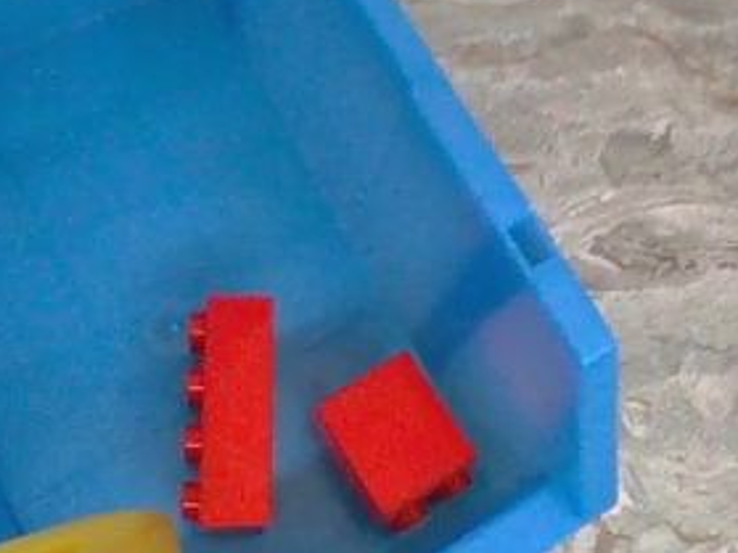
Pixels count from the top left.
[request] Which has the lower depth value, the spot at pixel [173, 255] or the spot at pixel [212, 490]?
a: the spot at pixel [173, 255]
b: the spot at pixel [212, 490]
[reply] b
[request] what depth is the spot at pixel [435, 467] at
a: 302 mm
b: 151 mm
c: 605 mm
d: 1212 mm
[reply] a
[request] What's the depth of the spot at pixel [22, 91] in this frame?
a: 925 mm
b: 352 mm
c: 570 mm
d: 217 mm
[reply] b
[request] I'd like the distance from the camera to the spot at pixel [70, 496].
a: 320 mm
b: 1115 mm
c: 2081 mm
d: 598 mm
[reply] a
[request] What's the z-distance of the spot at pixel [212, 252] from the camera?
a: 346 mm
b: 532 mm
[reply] a
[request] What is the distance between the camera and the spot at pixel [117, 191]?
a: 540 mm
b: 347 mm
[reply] b
